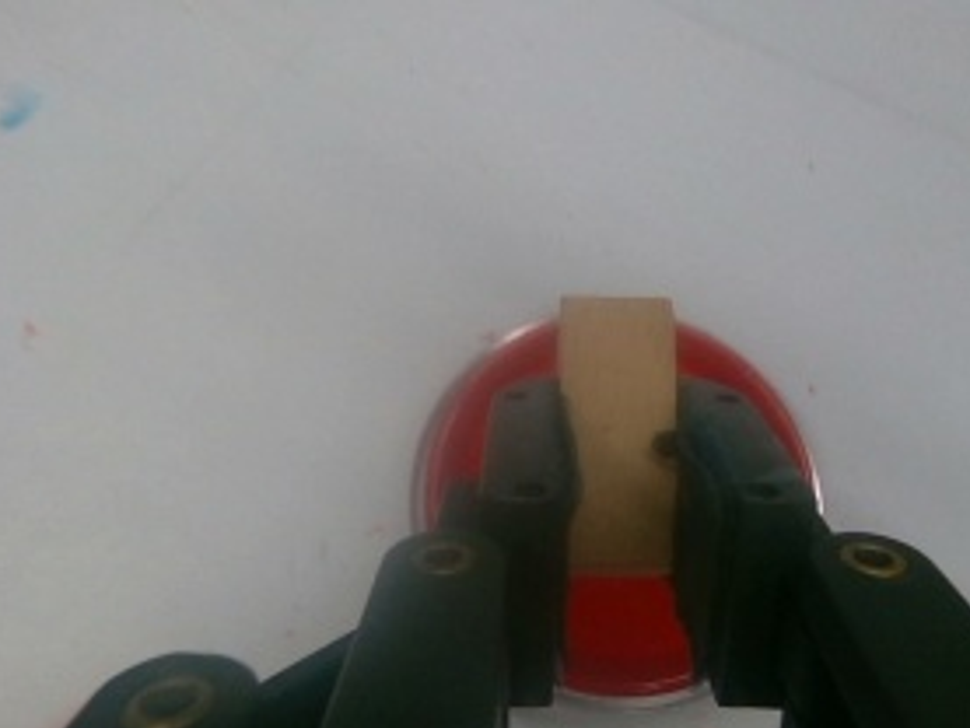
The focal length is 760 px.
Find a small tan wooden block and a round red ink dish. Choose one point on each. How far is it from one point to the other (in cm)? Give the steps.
Small tan wooden block: pixel (618, 330), depth ≈ 10.1 cm
Round red ink dish: pixel (628, 656), depth ≈ 13.7 cm
Offset across the image ≈ 5.5 cm
Depth offset = 13.7 - 10.1 = 3.6 cm
Straight-line distance = √(offset across the image² + depth offset²) = √(5.5² + 3.6²) = 6.6 cm
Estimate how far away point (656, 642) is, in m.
0.139
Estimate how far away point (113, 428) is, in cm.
16.1
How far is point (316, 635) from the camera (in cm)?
15.0
